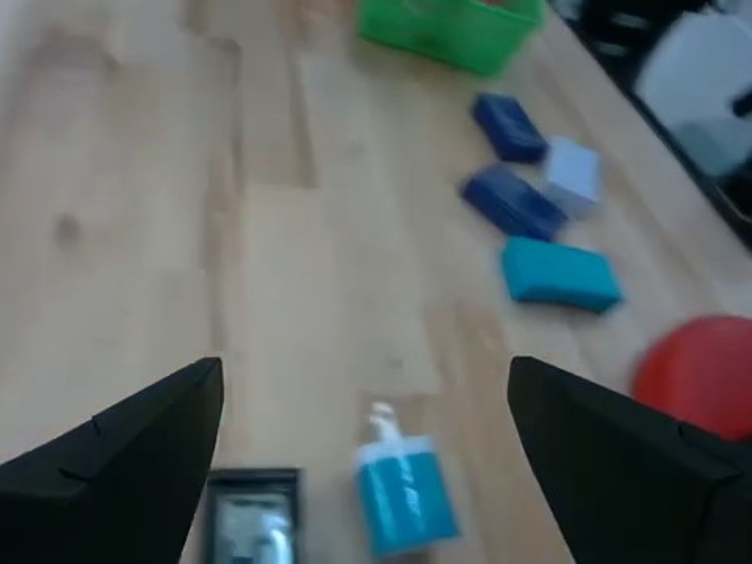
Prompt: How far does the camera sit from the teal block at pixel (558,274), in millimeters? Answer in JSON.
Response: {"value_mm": 262}

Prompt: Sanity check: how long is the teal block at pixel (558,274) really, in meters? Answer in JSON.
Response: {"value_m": 0.064}

